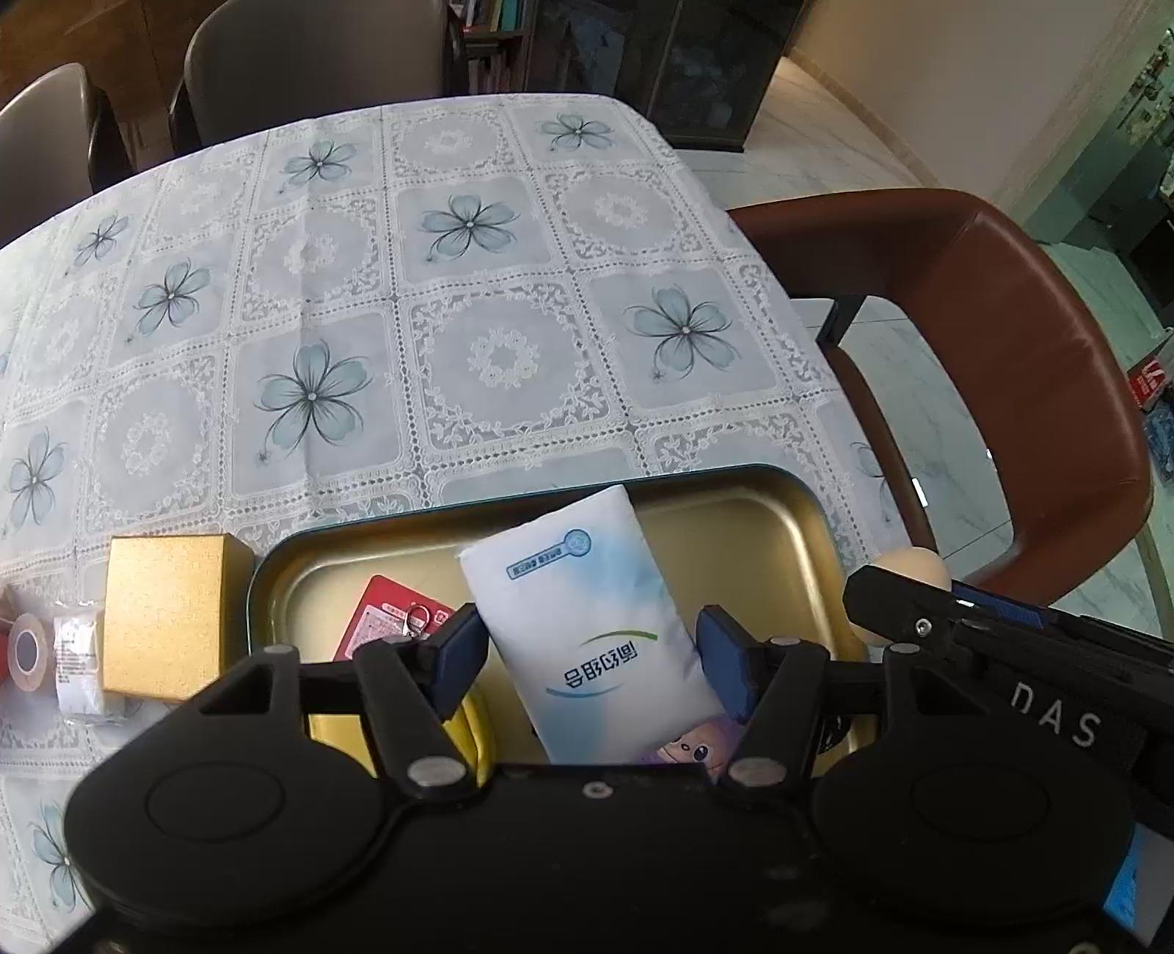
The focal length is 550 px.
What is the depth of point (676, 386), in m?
0.35
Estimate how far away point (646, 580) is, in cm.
14.0
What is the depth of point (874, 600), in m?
0.14
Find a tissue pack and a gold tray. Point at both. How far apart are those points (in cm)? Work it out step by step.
Tissue pack: at (595, 624), depth ≈ 13.5 cm
Gold tray: at (800, 529), depth ≈ 31.1 cm
Difference across the image ≈ 12.2 cm
Depth difference = 31.1 - 13.5 = 17.6 cm
Straight-line distance = √(difference across the image² + depth difference²) = √(12.2² + 17.6²) = 21.4 cm
